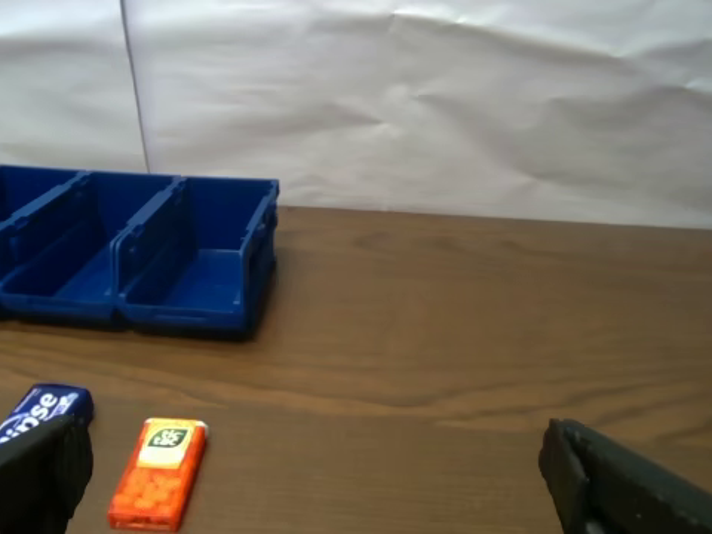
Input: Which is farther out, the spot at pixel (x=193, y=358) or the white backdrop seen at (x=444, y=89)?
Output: the white backdrop seen at (x=444, y=89)
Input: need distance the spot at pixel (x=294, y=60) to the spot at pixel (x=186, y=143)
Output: approximately 15.7 cm
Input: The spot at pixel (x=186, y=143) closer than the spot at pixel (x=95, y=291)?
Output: no
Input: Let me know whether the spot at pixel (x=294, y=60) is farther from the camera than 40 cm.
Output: yes
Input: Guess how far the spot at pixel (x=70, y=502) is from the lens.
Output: approximately 8.5 cm
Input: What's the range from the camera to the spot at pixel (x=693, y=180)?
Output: approximately 60.4 cm
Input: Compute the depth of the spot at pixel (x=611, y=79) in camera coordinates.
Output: approximately 54.5 cm
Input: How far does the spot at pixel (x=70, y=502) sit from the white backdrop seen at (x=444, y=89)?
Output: approximately 54.2 cm
